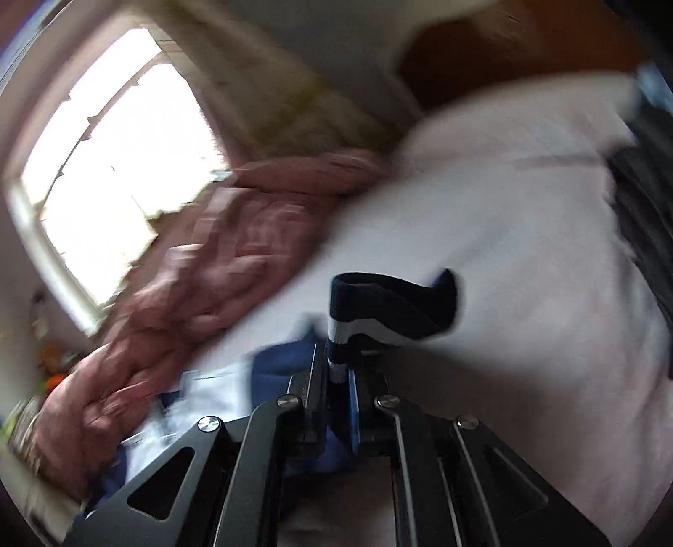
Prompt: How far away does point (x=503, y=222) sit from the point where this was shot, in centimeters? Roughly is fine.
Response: About 25 centimeters from the camera.

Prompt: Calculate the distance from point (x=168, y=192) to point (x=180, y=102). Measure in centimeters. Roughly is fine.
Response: It comes to 49 centimeters.

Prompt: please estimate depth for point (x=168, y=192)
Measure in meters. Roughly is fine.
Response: It's about 1.07 meters away.

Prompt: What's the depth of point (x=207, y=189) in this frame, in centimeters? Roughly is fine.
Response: The camera is 101 centimeters from point (x=207, y=189).

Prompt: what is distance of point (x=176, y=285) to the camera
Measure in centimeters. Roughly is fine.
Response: It's about 55 centimeters away.

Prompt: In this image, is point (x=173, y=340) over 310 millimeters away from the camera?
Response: Yes.

